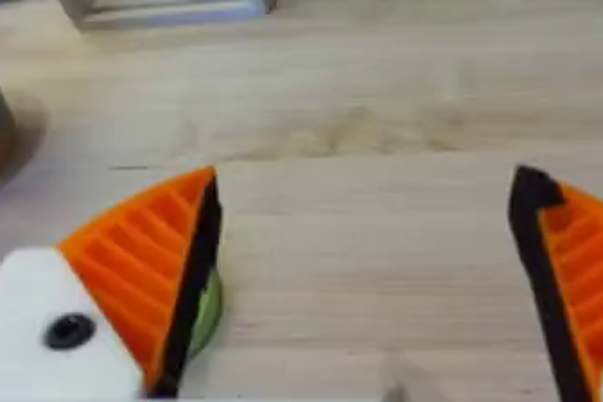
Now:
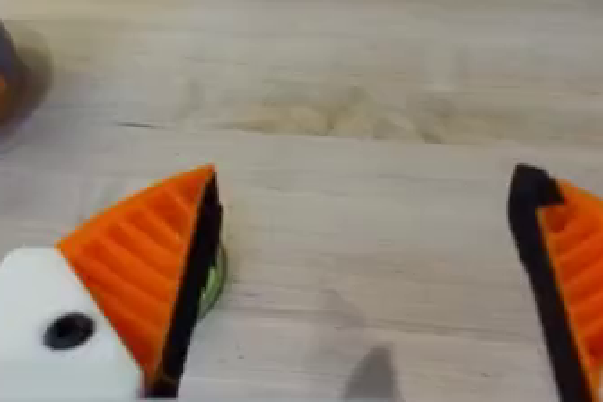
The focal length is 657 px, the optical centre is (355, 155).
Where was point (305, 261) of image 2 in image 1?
[309, 285]
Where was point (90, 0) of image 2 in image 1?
[88, 61]
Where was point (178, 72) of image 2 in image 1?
[173, 114]
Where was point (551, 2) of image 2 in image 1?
[557, 6]
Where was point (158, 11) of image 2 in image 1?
[155, 62]
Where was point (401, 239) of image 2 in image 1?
[415, 251]
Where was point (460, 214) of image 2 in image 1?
[480, 219]
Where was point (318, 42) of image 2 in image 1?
[316, 70]
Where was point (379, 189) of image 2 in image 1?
[388, 202]
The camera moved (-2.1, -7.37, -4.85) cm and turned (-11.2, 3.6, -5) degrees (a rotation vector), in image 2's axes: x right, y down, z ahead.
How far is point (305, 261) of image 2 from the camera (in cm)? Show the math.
Match in image 1: (309, 285)
Lens distortion: small
With the camera's turn undone = (309, 285) rotated by (11.2, -3.6, 5) degrees = (263, 149)
Disparity in y = 149 − 261 = -112 px
Pixels from centre = 149 − 155 = -6 px
Depth = (focal length × move down − pixels from centre × move ahead) / disparity = (657 × (-7.37) − (-6) × (-4.85)) / (-112) = (-4842.09 − 29.1) / (-112) = -4871.19 / (-112) = 43.5 cm
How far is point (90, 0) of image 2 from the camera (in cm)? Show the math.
Match in image 1: (88, 61)
Lens distortion: small
With the camera's turn undone = (88, 61) rotated by (11.2, -3.6, 5) degrees = (38, -108)
Disparity in y = -108 − 0 = -108 px
Pixels from centre = -108 − 155 = -263 px
Depth = (focal length × move down − pixels from centre × move ahead) / disparity = (657 × (-7.37) − (-263) × (-4.85)) / (-108) = (-4842.09 − 1275.55) / (-108) = -6117.64 / (-108) = 56.6 cm
